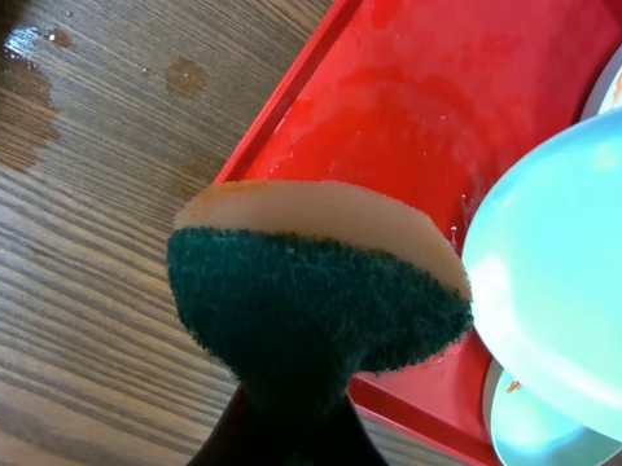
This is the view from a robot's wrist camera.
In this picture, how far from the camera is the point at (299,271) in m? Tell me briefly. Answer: I'd say 0.068 metres.
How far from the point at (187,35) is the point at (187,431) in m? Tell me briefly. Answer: ~0.217 metres
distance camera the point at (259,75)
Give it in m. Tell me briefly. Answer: Around 0.205 metres.
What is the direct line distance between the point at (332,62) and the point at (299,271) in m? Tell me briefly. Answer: Looks like 0.172 metres.
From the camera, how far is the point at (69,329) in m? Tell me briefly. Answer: Looks like 0.208 metres.
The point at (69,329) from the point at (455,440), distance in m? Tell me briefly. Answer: Just about 0.273 metres.
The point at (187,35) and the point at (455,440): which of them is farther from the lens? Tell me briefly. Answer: The point at (455,440) is further.
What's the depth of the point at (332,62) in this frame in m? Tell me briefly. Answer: Roughly 0.213 metres from the viewpoint.
